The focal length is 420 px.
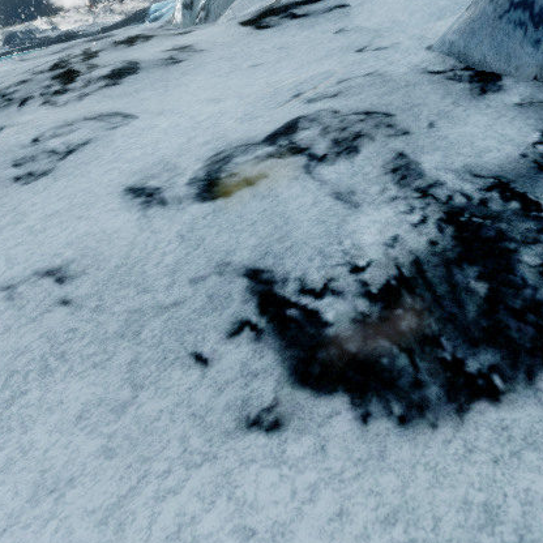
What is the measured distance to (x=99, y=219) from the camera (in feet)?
7.20

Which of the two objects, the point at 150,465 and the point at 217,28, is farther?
the point at 217,28

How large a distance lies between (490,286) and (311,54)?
12.5 ft

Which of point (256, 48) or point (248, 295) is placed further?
point (256, 48)

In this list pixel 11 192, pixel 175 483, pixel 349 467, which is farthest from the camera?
pixel 11 192

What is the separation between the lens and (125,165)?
9.09 feet

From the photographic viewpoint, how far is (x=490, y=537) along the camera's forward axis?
2.79 ft

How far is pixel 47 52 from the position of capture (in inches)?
559

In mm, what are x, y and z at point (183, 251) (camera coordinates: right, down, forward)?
(-357, -90, 1769)

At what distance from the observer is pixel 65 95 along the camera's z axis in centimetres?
481

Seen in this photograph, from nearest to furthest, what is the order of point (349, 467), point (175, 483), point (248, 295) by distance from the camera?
1. point (349, 467)
2. point (175, 483)
3. point (248, 295)

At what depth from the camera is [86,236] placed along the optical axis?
6.87ft

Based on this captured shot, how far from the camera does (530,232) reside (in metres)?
1.42

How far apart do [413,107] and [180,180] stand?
139 centimetres

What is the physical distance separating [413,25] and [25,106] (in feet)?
14.4

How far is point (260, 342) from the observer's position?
1.29 meters

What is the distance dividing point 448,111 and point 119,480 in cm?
227

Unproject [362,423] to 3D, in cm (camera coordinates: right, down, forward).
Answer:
(23, 37, 104)

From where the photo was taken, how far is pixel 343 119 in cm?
234

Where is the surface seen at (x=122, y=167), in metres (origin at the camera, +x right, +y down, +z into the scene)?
(-0.95, -0.68, 2.75)

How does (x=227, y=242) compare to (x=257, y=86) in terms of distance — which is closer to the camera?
(x=227, y=242)

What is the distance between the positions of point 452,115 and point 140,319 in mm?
1899

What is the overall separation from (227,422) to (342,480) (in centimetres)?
33
